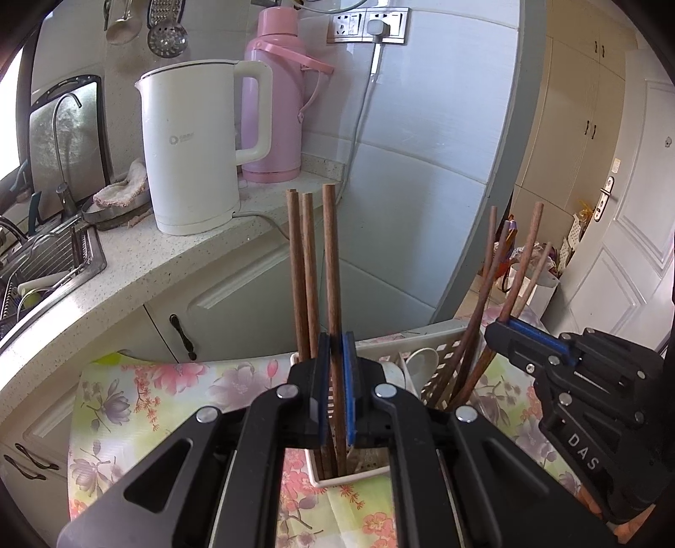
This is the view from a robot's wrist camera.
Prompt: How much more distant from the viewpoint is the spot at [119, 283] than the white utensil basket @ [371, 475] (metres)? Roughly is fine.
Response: Around 0.14 m deeper.

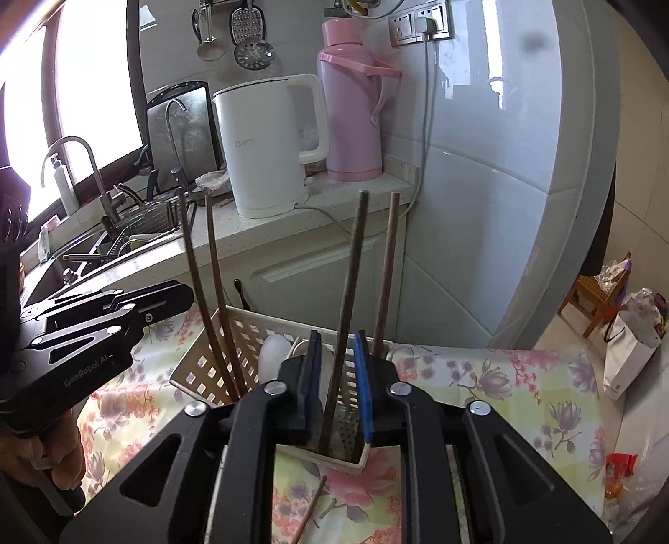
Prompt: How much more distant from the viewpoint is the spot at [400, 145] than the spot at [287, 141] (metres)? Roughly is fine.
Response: Around 0.12 m deeper.

